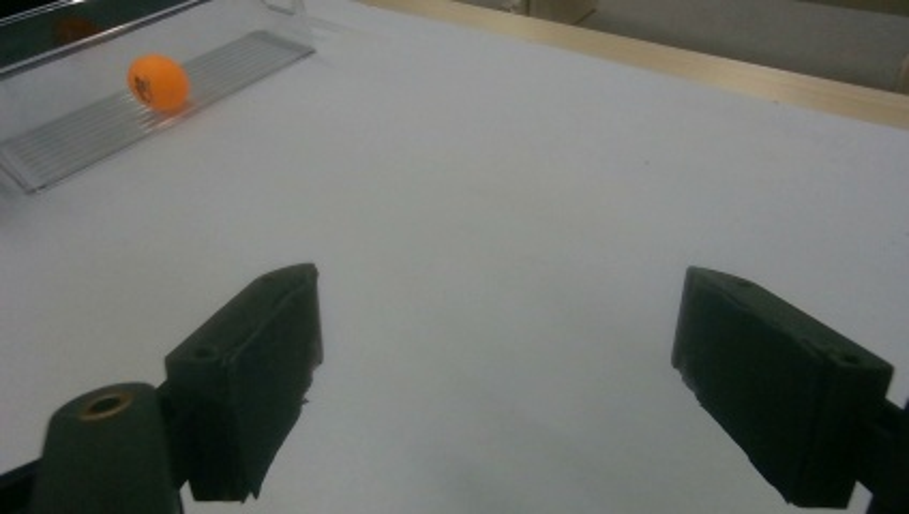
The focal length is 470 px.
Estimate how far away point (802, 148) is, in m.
0.29
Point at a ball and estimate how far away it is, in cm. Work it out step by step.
Position in the image: (159, 82)
Endpoints: (146, 105), (172, 61)
Span in the image = √((172 - 146)² + (105 - 61)²) = 51 px
Real span ≈ 3.9 cm
Distance from the camera = focal length · real span / span in the image = 470 · 3.9 / 51 = 35.9 cm
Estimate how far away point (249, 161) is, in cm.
32.0
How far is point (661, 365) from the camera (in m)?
0.20
